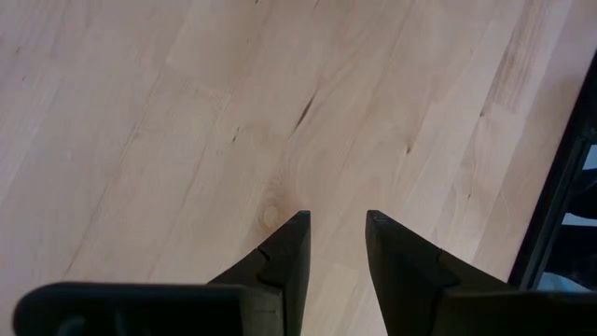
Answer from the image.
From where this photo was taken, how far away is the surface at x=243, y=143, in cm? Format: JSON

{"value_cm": 21.3}

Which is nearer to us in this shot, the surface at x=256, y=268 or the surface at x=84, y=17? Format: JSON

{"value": "surface at x=256, y=268"}

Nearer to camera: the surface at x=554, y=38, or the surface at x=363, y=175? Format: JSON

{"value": "surface at x=363, y=175"}

